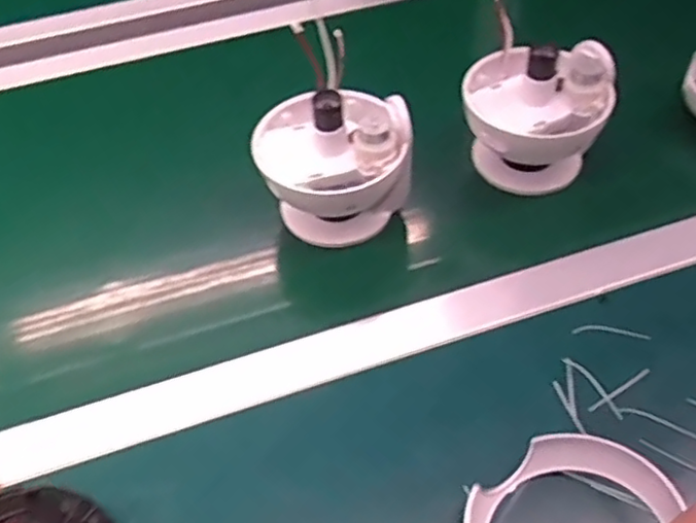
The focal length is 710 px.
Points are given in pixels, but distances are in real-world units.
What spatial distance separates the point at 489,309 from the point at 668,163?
0.348 metres

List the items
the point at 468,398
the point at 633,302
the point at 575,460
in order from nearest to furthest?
the point at 575,460 < the point at 468,398 < the point at 633,302

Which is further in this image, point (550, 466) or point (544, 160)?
point (544, 160)

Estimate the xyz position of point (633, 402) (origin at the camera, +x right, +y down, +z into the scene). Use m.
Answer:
(0.193, 0.095, 0.475)

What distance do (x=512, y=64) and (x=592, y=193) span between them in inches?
12.35

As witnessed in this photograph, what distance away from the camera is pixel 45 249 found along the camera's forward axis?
946mm

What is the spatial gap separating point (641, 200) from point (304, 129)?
1.591 feet

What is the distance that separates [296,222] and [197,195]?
0.309 m

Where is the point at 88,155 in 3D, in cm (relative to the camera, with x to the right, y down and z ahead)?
(-31.4, -12.8, 85.2)

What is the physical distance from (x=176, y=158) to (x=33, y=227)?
240mm

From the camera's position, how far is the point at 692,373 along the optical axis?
1.622 feet

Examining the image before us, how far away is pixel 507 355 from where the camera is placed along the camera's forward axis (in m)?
0.496

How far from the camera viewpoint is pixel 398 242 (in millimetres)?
635

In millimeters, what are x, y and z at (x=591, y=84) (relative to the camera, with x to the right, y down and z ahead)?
(198, -144, 574)

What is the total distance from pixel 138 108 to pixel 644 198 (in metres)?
0.602

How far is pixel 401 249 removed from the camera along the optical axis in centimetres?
64.6

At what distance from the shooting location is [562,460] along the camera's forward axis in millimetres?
432

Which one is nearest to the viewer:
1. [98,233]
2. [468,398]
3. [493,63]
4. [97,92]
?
[468,398]

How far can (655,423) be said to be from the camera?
46.7 centimetres

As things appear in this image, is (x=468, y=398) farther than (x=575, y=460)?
Yes

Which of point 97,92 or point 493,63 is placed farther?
point 97,92

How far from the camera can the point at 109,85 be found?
788mm

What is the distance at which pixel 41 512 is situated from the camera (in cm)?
40.7
